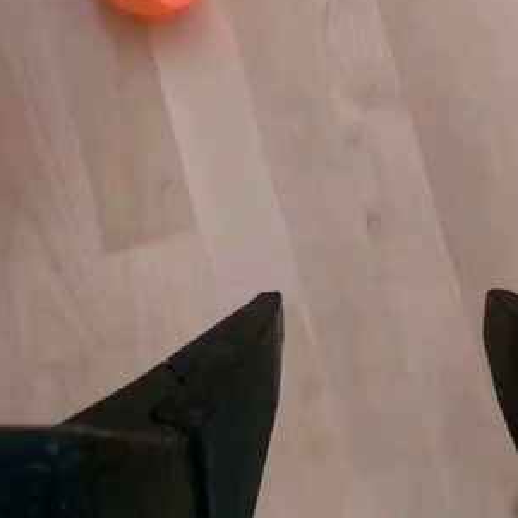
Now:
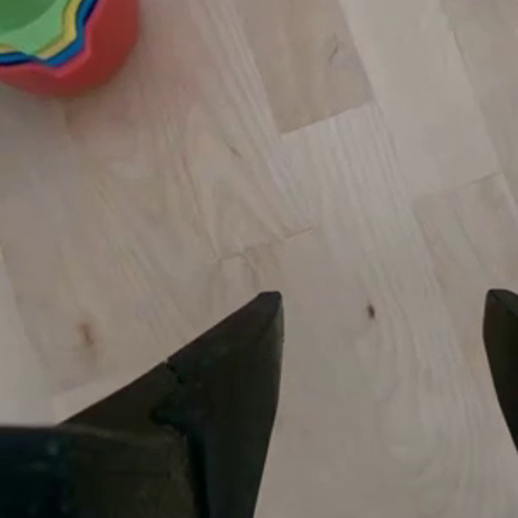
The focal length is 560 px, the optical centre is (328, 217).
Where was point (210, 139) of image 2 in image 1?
[34, 253]
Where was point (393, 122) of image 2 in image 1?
[212, 252]
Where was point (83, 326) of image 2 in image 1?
out of view
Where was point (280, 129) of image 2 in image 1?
[105, 250]
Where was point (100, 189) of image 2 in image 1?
out of view
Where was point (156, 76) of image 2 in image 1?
out of view
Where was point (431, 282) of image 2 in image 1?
hidden
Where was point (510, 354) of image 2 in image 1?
on the gripper
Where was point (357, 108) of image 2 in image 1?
[181, 237]
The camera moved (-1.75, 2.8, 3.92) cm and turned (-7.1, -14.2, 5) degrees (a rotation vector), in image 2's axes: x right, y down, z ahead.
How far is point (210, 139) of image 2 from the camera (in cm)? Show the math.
Match in image 1: (34, 253)
Lens distortion: small
Without the rotation = (34, 253) rotated by (7.1, 14.2, -5) degrees = (195, 201)
Disparity in y = 201 - 139 = 62 px
Pixels from centre = 201 - 217 = -16 px
Depth = (focal length × move down - pixels from centre × move ahead) / disparity = (560 × 2.8 - (-16) × 3.92) / 62 = (1568 - (-62.72)) / 62 = 1630.72 / 62 = 26.3 cm
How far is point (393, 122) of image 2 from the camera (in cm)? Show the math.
Match in image 1: (212, 252)
Lens distortion: small
Without the rotation = (212, 252) rotated by (7.1, 14.2, -5) degrees = (353, 186)
Disparity in y = 186 - 122 = 64 px
Pixels from centre = 186 - 217 = -31 px
Depth = (focal length × move down - pixels from centre × move ahead) / disparity = (560 × 2.8 - (-31) × 3.92) / 64 = (1568 - (-121.52)) / 64 = 1689.52 / 64 = 26.4 cm
